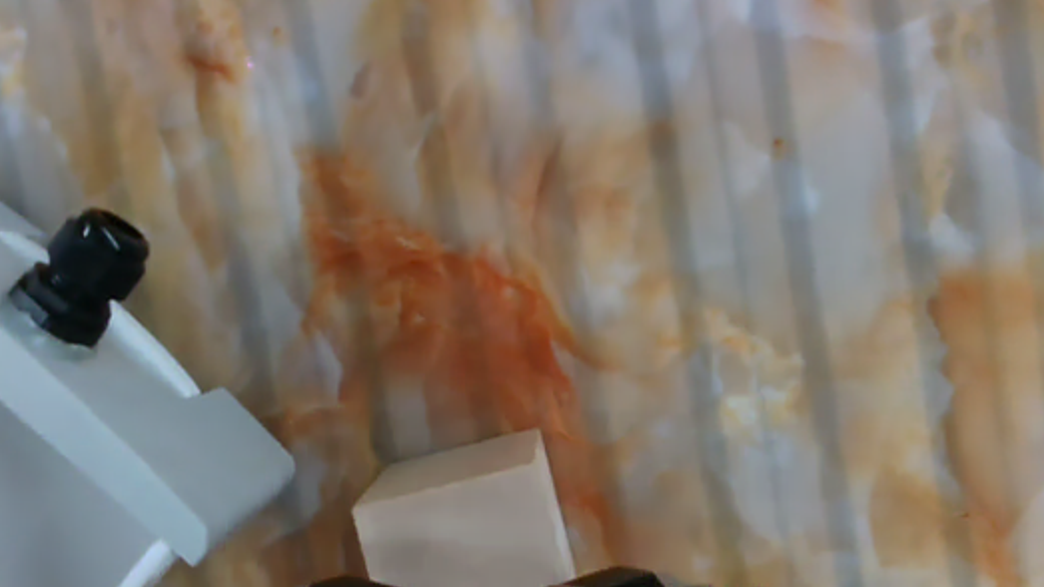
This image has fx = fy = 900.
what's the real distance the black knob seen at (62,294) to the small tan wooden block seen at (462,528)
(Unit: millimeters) approx. 134 mm
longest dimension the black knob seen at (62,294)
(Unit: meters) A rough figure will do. approx. 0.04 m
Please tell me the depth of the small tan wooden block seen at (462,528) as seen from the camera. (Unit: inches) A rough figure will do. approx. 11 in
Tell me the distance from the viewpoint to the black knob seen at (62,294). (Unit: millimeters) approx. 258 mm
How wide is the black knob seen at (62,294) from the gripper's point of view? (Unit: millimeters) approx. 24 mm
